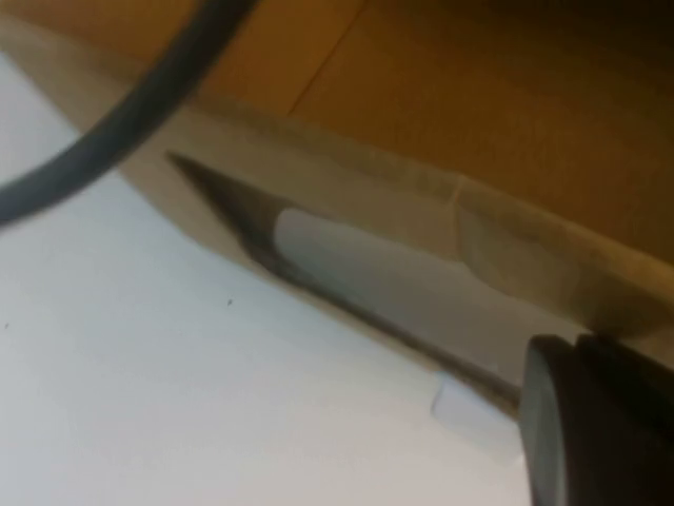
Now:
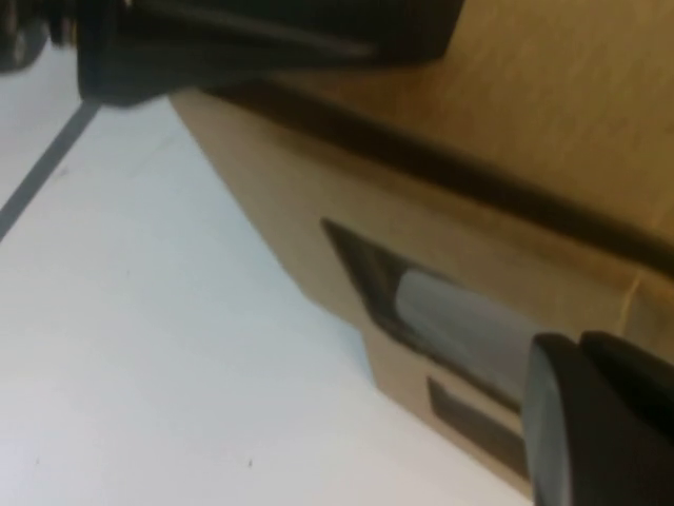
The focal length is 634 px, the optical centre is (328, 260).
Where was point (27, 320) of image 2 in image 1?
out of view
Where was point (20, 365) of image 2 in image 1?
out of view
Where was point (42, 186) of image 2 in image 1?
out of view
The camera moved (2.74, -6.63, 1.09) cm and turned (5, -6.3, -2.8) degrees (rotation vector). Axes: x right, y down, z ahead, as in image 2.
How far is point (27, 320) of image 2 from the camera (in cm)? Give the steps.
Same point in image 1: out of view, so can't triangulate
Estimated depth ≈ 56.2 cm
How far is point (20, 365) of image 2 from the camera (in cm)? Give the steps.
Same point in image 1: out of view, so can't triangulate
Estimated depth ≈ 53.7 cm
